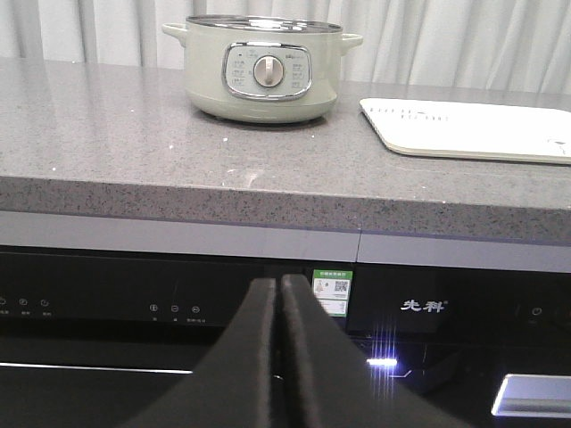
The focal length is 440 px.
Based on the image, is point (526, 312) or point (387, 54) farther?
point (387, 54)

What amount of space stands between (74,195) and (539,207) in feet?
1.543

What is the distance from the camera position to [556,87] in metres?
1.103

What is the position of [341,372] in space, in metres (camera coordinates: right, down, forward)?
(0.011, 0.029, 0.073)

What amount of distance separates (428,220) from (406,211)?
2.6cm

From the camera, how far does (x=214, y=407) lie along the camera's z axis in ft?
0.205

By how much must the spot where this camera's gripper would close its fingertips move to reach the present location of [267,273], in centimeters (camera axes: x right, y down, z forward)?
(-1.0, 6.0, 38.7)

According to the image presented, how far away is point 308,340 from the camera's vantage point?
0.277 feet

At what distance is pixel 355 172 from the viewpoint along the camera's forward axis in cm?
51.0

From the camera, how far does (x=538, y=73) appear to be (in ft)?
3.576

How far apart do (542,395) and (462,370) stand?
0.122 meters

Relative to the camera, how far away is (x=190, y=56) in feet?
2.092

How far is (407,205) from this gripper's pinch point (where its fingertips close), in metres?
0.352

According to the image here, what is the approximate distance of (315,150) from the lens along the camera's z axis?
574mm

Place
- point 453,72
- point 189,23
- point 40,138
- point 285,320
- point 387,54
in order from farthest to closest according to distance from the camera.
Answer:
point 453,72 → point 387,54 → point 189,23 → point 40,138 → point 285,320

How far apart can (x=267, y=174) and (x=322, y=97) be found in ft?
0.686

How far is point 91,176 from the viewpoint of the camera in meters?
0.455

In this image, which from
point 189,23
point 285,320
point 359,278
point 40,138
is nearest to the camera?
point 285,320

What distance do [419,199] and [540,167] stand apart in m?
0.223

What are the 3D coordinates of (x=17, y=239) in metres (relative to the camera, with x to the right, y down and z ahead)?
(-0.279, 0.048, 0.481)

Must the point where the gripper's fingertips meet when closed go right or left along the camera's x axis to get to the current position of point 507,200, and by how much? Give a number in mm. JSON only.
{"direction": "right", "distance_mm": 237}

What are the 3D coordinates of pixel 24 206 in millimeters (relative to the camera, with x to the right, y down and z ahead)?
(-259, 11, 461)

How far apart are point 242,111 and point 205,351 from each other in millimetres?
320

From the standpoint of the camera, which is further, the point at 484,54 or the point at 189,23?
the point at 484,54

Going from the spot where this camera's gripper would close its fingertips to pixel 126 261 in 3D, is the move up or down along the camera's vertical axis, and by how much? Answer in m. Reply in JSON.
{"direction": "down", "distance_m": 0.044}

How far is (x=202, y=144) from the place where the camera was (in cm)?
56.5

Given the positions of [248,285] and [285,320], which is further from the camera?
[248,285]
